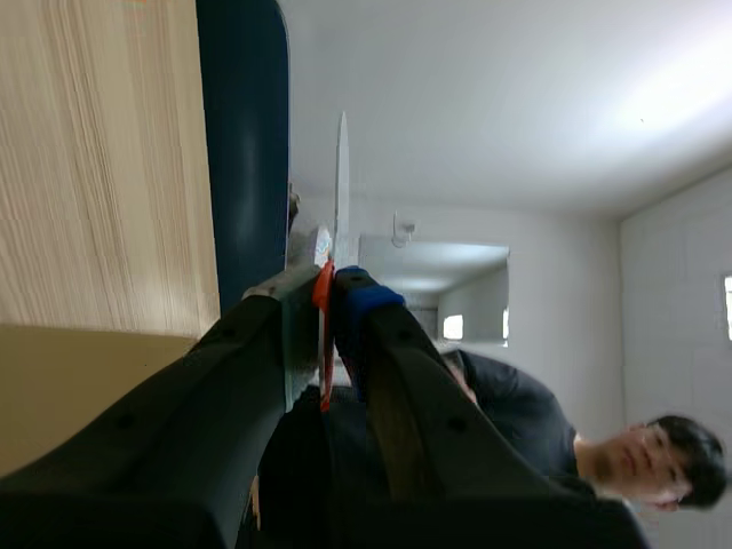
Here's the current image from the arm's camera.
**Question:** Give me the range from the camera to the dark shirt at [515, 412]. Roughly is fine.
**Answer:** 40 in

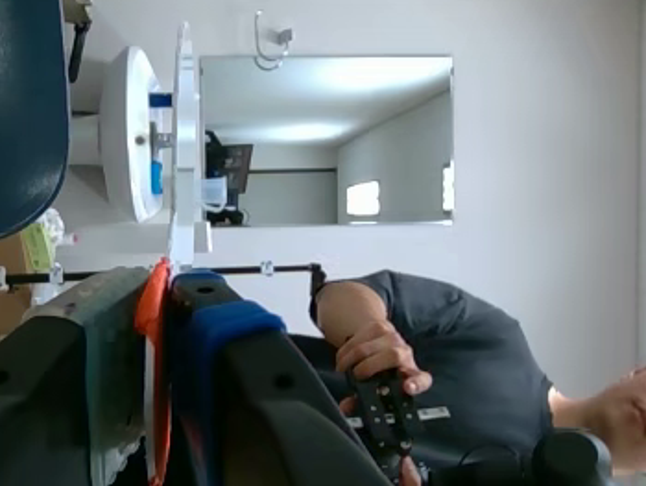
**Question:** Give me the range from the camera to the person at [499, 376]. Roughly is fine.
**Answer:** 44 in

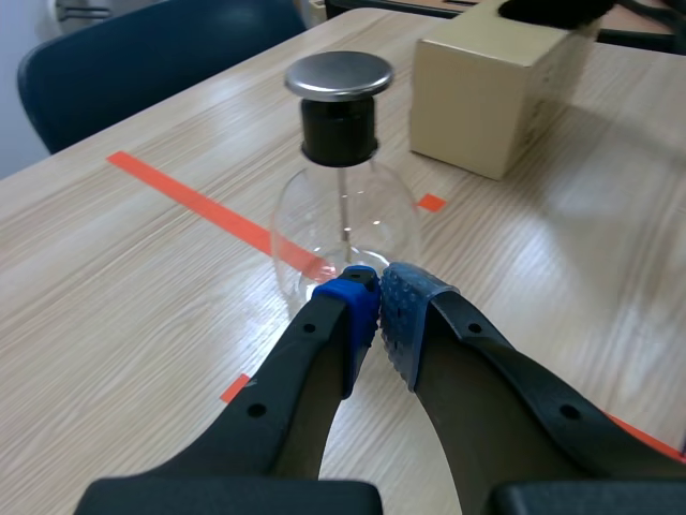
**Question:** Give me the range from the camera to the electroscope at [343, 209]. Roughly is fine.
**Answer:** 9 in

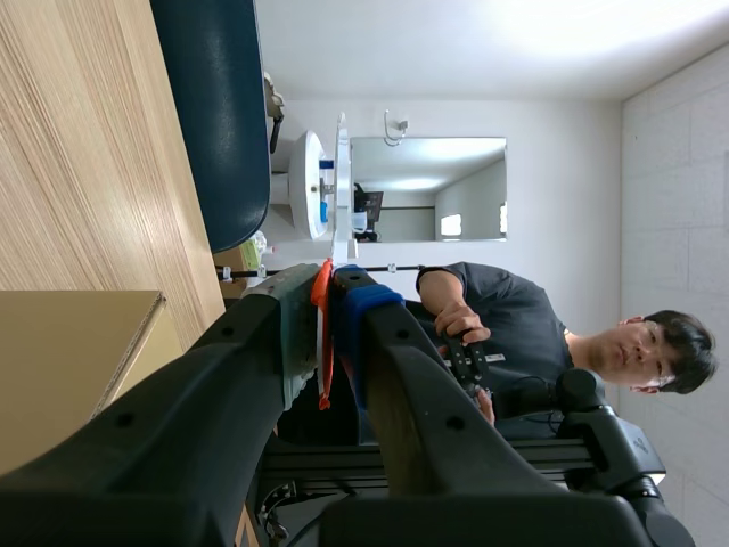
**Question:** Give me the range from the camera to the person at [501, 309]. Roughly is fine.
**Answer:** 44 in

